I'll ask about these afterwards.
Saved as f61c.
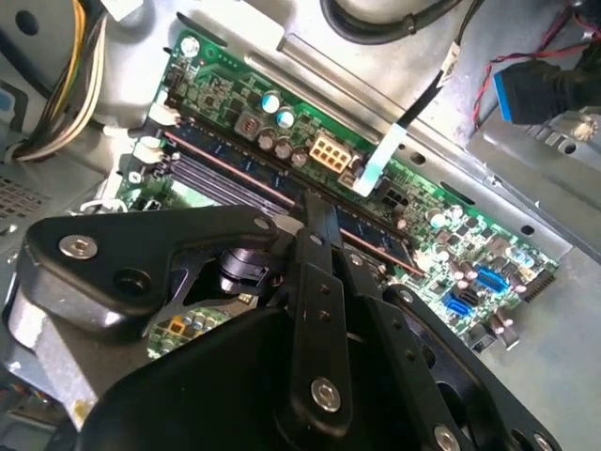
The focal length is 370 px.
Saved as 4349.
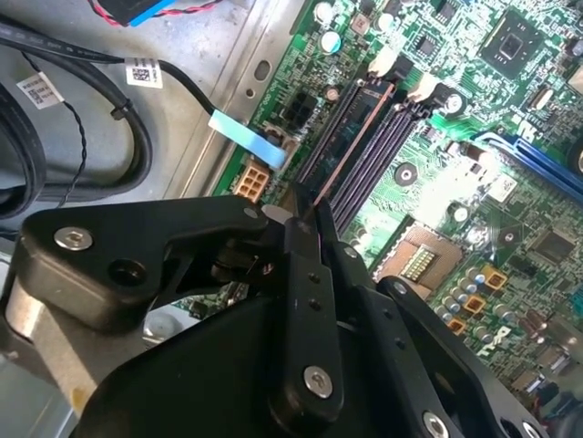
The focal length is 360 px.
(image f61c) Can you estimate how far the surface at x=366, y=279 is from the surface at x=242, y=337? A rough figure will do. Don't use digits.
two inches
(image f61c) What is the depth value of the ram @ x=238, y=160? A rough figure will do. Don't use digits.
seven inches
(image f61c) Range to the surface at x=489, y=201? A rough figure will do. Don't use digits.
eight inches
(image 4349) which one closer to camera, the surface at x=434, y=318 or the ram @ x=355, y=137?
the surface at x=434, y=318
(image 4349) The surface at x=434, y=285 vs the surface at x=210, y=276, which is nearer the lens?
the surface at x=210, y=276
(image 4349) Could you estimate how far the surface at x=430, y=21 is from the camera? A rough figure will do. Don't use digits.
six inches
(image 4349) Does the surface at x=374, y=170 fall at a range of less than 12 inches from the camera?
yes
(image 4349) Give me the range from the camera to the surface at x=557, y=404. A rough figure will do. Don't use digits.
nine inches
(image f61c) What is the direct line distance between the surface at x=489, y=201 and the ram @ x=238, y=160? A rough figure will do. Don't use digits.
six inches
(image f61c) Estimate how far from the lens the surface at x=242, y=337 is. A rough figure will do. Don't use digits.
three inches
